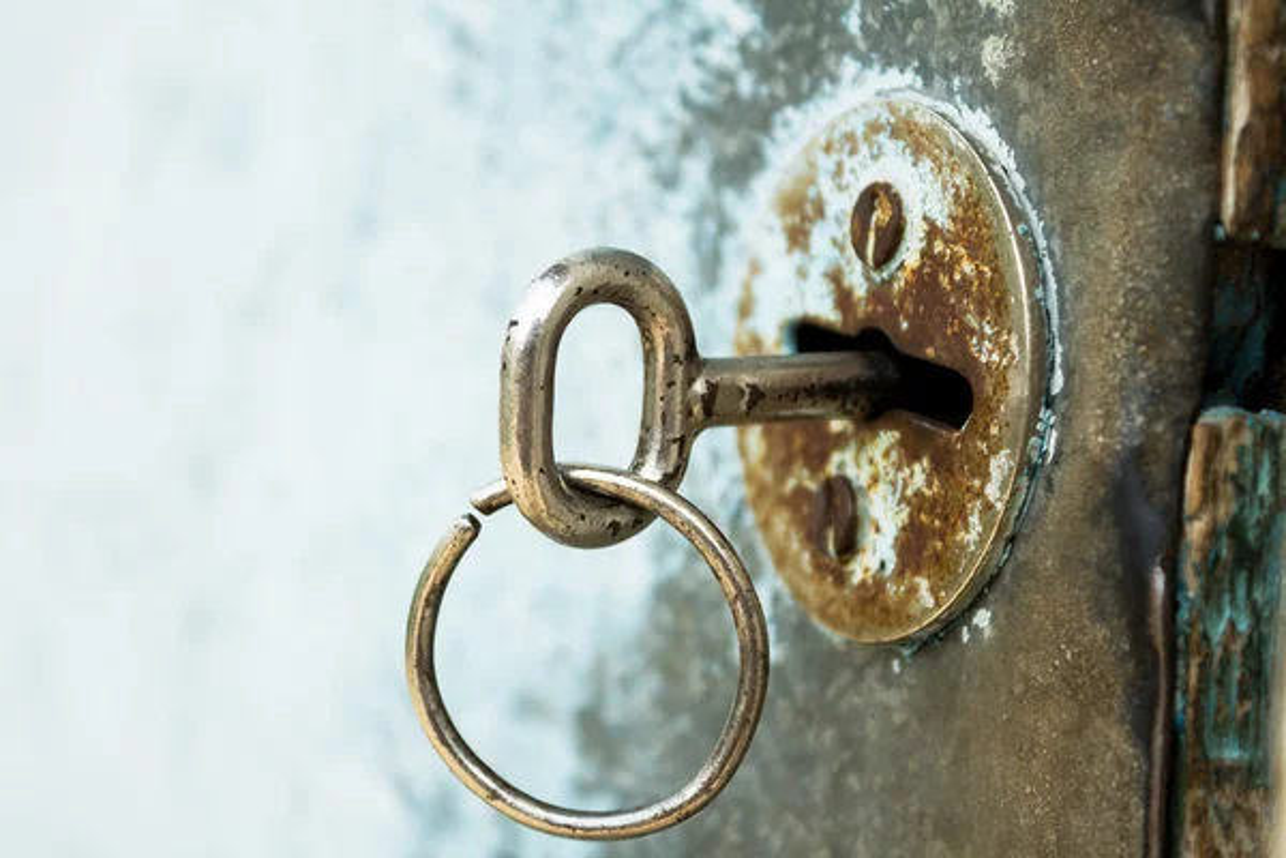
### How much distance separates the camera from the metal ring seen at column 511, row 792? Tell me briefly.
Somewhere near 183 millimetres.

### Camera-to-keyhole seen at column 916, row 374 range? Tell me briefly.
Around 196 millimetres.

### Depth-wise, point column 742, row 170 or the lock seen at column 954, row 342: which comes first? Tell me briefly.
That's the lock seen at column 954, row 342.

### Checking: how far is the metal ring seen at column 511, row 792 from the lock seen at column 954, row 342? Tell me briefly.
Just about 49 millimetres.

### Estimate how far the keyhole seen at column 916, row 374 lies from point column 1154, row 211 in the physical scene. Tell me briefly.
It comes to 33 millimetres.

### Are the camera and point column 948, row 618 less than 300 millimetres apart? Return a boolean.
true

